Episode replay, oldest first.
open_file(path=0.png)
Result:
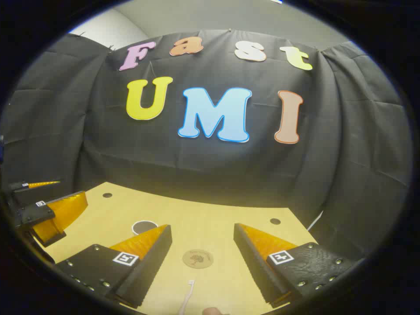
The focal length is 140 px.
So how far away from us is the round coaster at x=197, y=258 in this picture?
Around 30.4 centimeters.

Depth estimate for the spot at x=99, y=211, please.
Around 41.0 centimeters.

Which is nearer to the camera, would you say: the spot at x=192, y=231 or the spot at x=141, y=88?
The spot at x=192, y=231.

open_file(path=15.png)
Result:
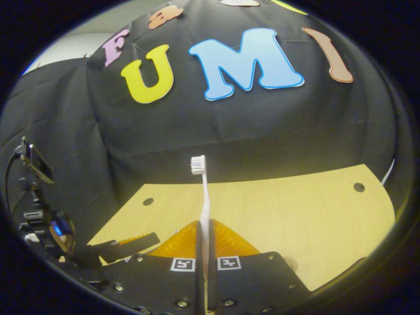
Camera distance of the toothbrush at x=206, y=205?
Around 15.3 centimeters.

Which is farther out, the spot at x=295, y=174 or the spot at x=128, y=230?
The spot at x=295, y=174.

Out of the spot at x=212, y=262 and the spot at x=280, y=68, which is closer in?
The spot at x=212, y=262.

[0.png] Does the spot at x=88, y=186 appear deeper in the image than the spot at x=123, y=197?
Yep.

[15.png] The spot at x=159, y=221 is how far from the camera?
Around 42.2 centimeters.

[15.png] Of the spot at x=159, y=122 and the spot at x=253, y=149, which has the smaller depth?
The spot at x=253, y=149.

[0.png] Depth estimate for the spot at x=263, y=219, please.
Around 55.7 centimeters.

